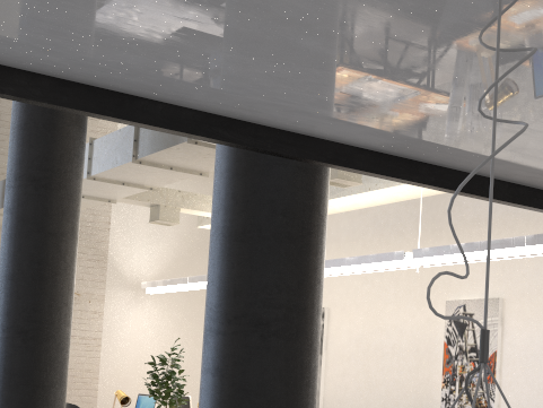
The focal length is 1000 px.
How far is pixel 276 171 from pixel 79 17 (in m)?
1.91

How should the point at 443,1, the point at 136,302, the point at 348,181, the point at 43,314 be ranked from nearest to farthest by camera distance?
the point at 443,1 → the point at 43,314 → the point at 348,181 → the point at 136,302

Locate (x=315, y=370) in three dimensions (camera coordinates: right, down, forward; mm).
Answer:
(194, 732, 4376)

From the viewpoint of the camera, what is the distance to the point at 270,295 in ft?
14.0

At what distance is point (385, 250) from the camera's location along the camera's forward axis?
10724 millimetres

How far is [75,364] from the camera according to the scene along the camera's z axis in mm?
11647

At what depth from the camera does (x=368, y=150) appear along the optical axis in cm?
366

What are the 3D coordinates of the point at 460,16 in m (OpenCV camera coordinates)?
(0.44, -0.43, 2.35)

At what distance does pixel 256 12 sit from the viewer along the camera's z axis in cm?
242

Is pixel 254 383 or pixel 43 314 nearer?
pixel 254 383

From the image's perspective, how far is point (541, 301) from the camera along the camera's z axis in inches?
343

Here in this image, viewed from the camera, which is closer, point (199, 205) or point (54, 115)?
point (54, 115)

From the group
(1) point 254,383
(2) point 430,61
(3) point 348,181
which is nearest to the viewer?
(2) point 430,61

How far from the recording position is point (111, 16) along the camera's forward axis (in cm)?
252

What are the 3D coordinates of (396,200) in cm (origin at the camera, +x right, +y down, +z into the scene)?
(111, -3, 889)

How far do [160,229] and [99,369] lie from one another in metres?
1.87

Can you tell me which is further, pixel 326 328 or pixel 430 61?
pixel 326 328

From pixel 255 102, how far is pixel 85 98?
1.69 ft

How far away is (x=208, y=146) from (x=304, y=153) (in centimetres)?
340

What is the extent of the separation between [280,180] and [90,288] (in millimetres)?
7901

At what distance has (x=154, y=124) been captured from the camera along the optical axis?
10.5 ft

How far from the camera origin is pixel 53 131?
23.3ft

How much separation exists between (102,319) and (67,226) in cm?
501
